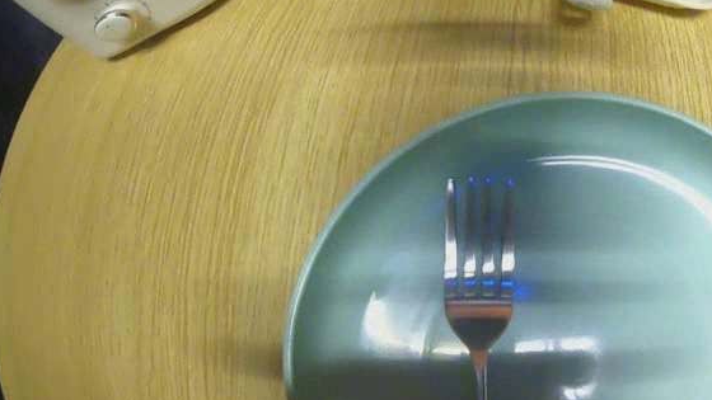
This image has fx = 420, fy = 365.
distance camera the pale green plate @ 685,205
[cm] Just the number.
12.6
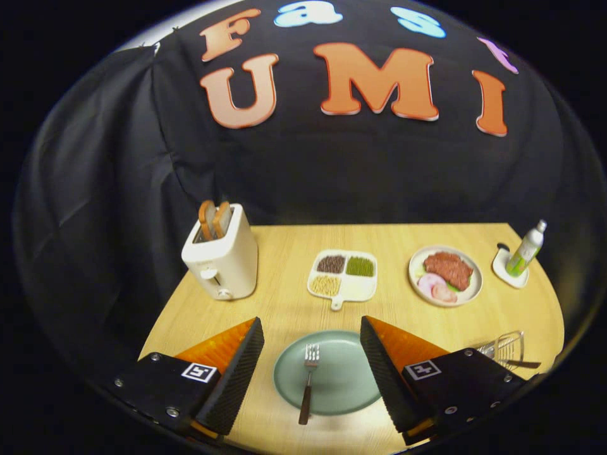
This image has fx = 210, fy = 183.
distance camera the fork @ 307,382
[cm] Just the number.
25.9
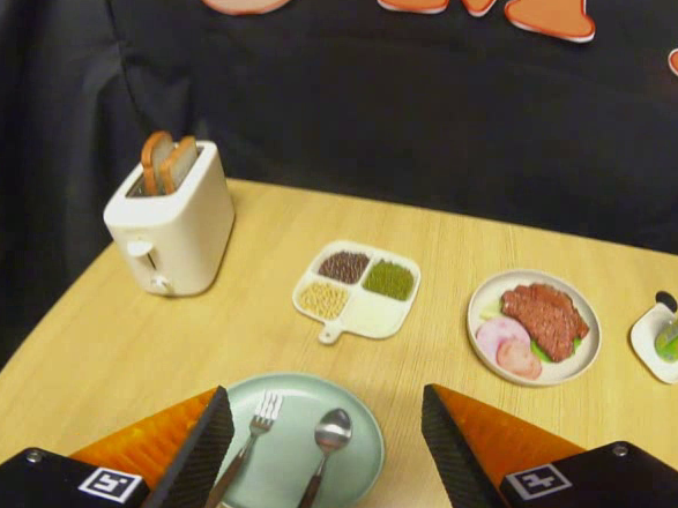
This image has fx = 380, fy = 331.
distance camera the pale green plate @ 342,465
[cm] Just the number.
34.6
